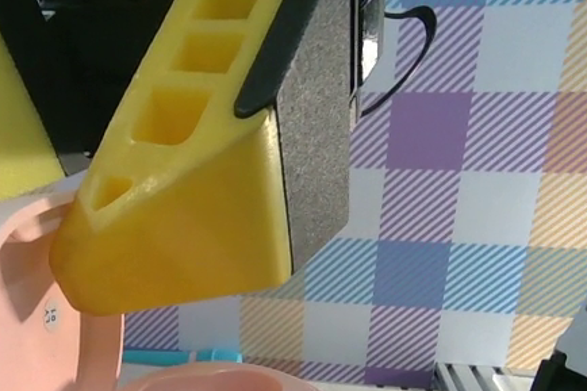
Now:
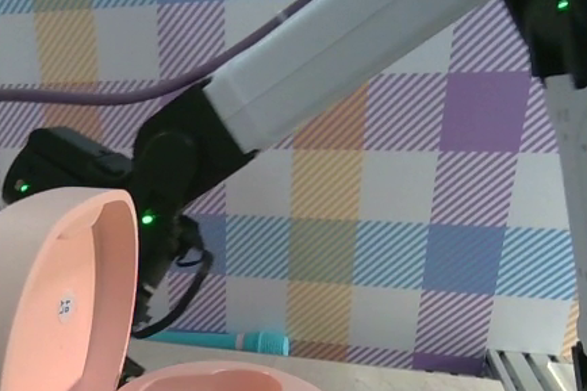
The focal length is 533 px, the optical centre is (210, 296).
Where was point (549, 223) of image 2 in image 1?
[492, 239]
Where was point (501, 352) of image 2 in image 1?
[449, 365]
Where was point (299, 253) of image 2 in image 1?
hidden
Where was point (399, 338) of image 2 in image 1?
[351, 353]
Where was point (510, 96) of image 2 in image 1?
[452, 116]
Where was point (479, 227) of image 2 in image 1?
[425, 244]
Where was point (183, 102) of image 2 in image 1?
moved
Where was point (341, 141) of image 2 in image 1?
hidden
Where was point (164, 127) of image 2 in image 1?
moved
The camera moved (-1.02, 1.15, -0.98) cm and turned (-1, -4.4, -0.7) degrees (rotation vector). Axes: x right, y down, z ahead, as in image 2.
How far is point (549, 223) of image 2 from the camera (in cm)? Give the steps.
In image 1: (492, 239)
Lens distortion: small
With the camera's turn undone = (492, 239) rotated by (1, 4.4, 0.7) degrees = (548, 231)
Parallax in y = 231 − 223 = 8 px, too small to triangulate
Depth by eye ≈ 62.8 cm
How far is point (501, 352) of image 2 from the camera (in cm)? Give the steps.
In image 1: (449, 365)
Lens distortion: small
With the camera's turn undone = (449, 365) rotated by (1, 4.4, 0.7) degrees = (499, 361)
Parallax in y = 361 − 352 = 9 px, too small to triangulate
Depth by eye ≈ 68.6 cm
